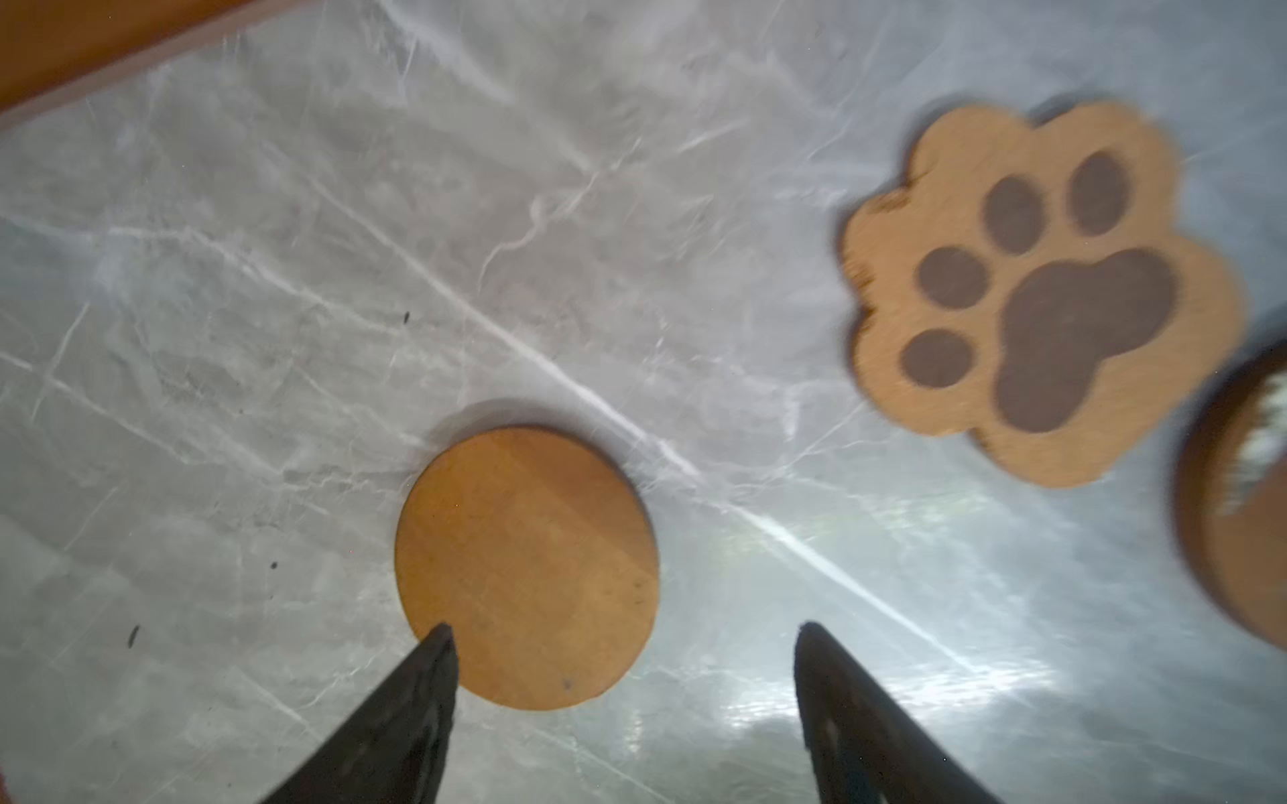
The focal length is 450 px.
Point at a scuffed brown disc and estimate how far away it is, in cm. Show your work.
Location: (525, 557)
Endpoints: (526, 427), (526, 709)
Apparent size = 709 − 427 = 282 px
Actual size ≈ 10.9 cm
Distance = focal length × actual size / apparent size = 450 × 10.9 / 282 = 17.4 cm
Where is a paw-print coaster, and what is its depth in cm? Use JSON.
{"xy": [1052, 316], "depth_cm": 15.4}
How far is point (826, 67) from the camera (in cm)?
16.3
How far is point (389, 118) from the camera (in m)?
0.185
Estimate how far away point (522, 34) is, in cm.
17.6
